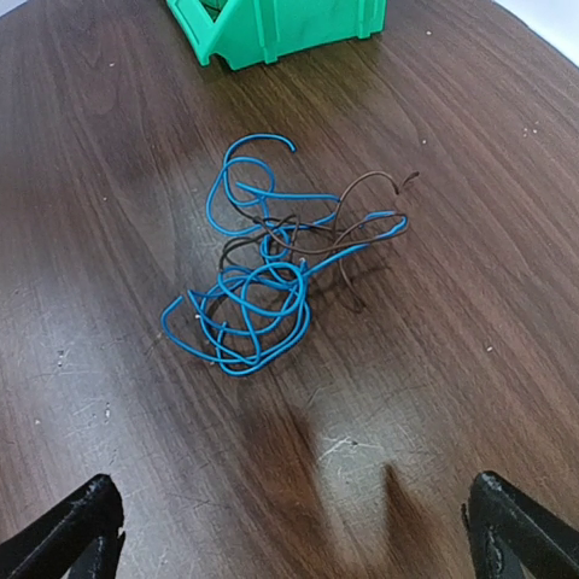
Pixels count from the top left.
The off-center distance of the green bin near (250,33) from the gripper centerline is 3.3 centimeters left.
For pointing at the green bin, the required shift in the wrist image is up.
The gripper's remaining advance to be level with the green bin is 26.5 centimeters.
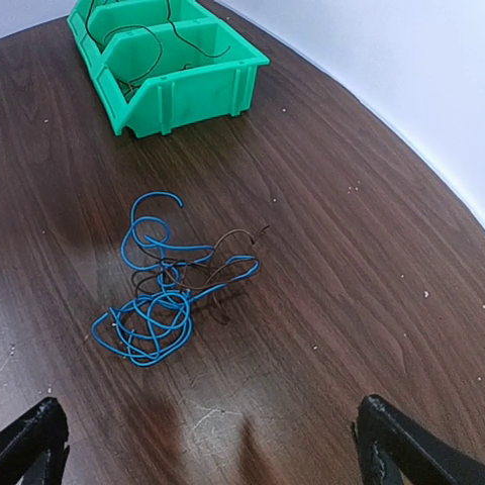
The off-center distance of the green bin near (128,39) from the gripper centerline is 9.7 centimeters left.
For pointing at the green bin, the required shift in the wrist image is up.
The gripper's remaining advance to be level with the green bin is 36.0 centimeters.
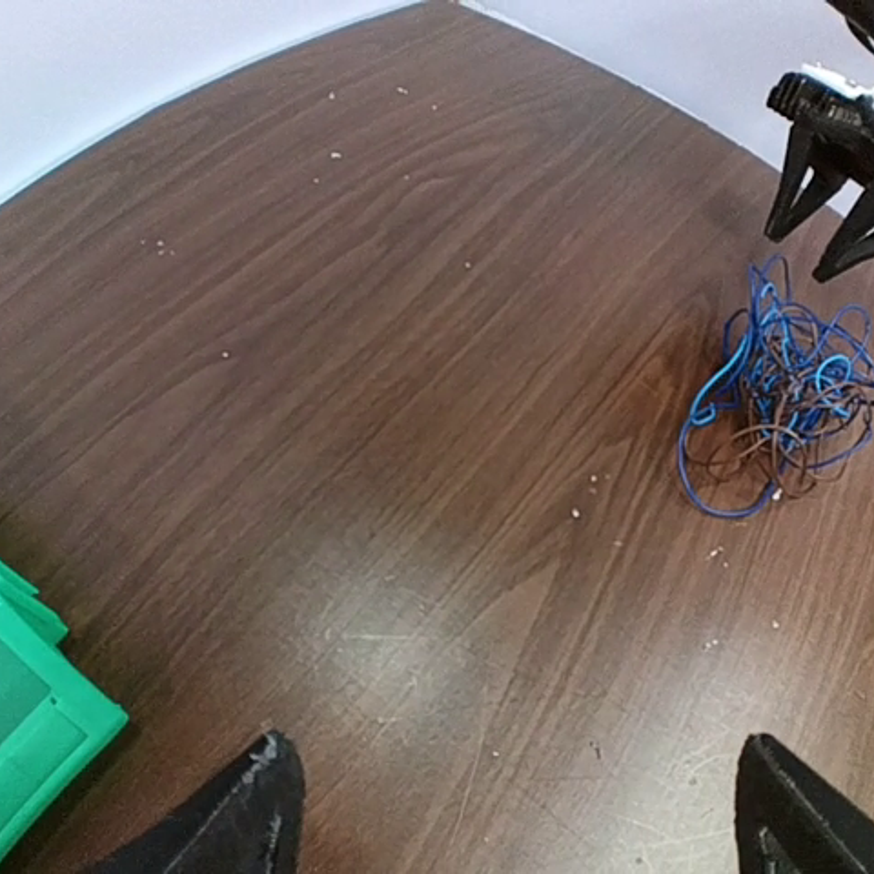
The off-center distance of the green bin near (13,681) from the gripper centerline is 19.7 centimeters left.
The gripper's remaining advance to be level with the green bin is 5.7 centimeters.
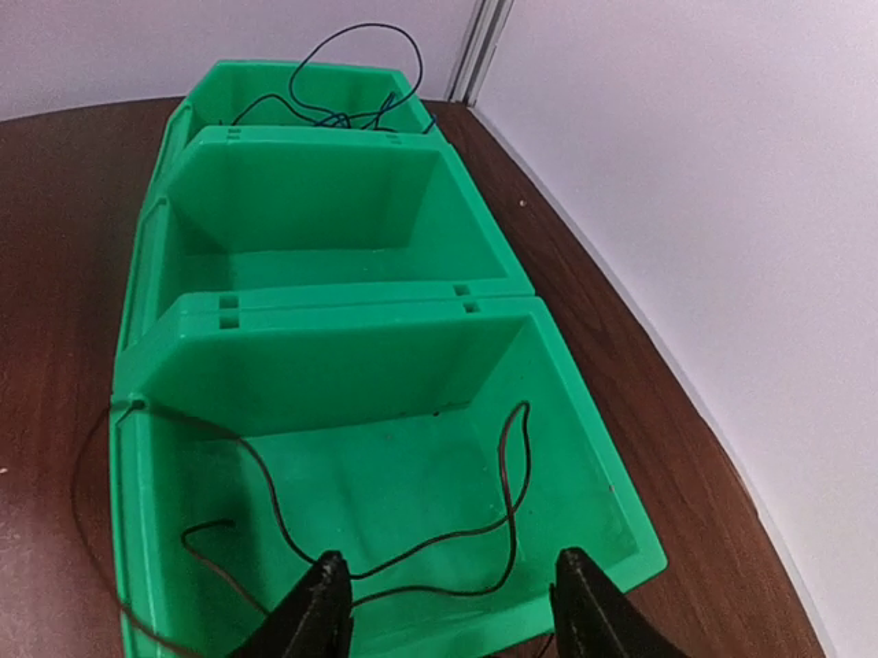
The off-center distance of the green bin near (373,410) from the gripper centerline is 3.6 centimeters left.
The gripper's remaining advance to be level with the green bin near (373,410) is 11.7 centimeters.
